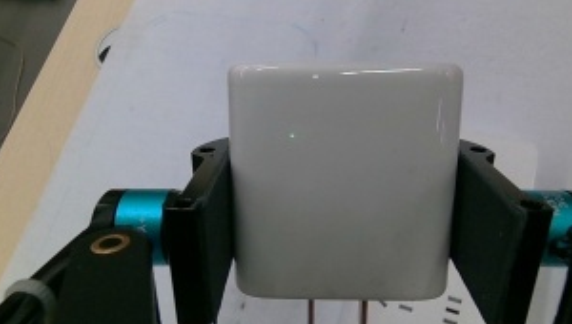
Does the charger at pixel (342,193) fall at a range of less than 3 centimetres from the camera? No
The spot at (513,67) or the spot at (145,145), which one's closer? The spot at (513,67)
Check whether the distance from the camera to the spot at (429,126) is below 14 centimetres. Yes
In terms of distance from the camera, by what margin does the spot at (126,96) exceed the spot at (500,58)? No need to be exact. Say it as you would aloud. Eight centimetres
